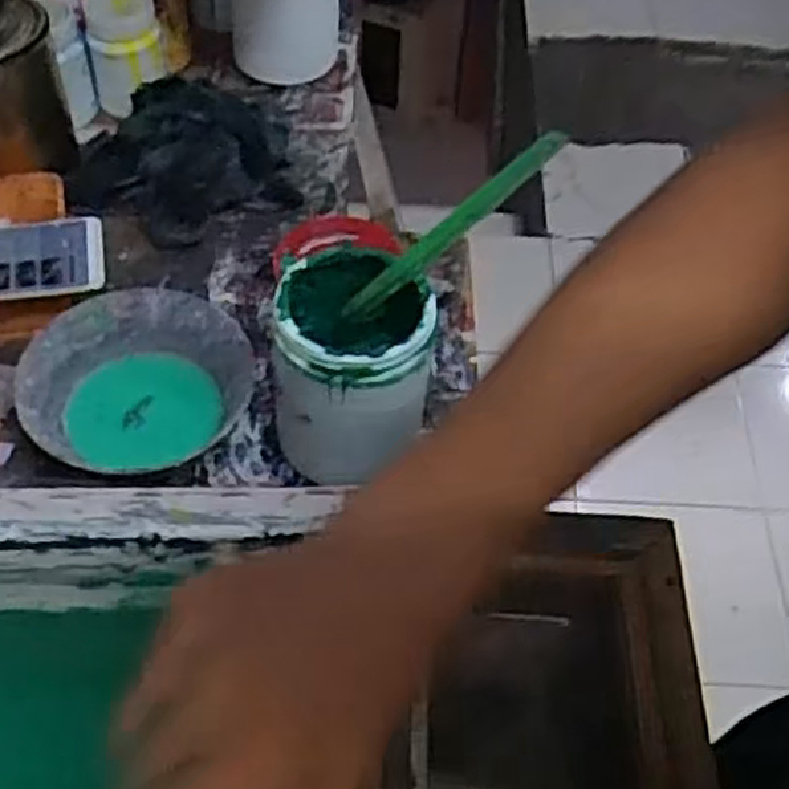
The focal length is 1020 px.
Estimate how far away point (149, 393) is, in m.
0.683
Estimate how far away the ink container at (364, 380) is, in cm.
66.5
